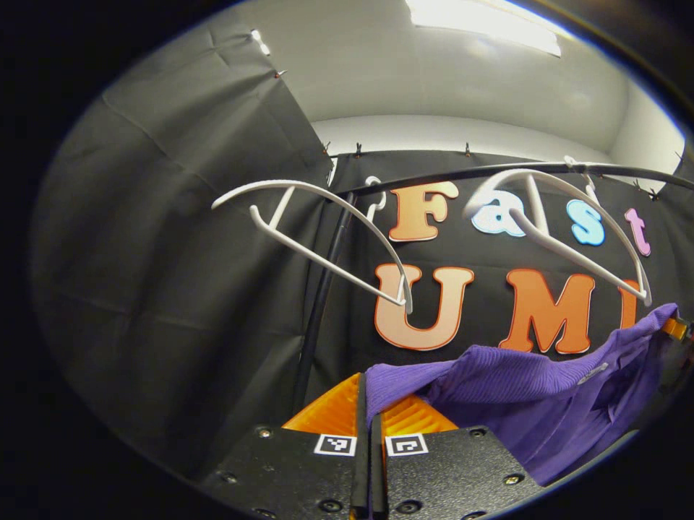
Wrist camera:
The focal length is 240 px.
Of the two, the spot at pixel [214, 231] and the spot at pixel [486, 384], which is closest to the camera?

the spot at pixel [486, 384]

Of the two, the spot at pixel [552, 317] and the spot at pixel [255, 115], which is closest to the camera?

the spot at pixel [552, 317]

depth of the spot at pixel [421, 305]
Answer in inches.

27.3 inches

What's the range from the camera to the spot at pixel [274, 336]? Answer in inches.

29.0 inches

Compute the norm of the vector from the spot at pixel [255, 115] to the spot at pixel [421, 305]. Answer in inches.

36.4 inches

Please tell me the depth of the spot at pixel [354, 326] as seen from the camera. Answer in inches.

30.7 inches

Estimate, in the real 3D scene, the distance from the spot at pixel [274, 336] to the spot at pixel [552, 317]. Answer in inches.

36.6 inches

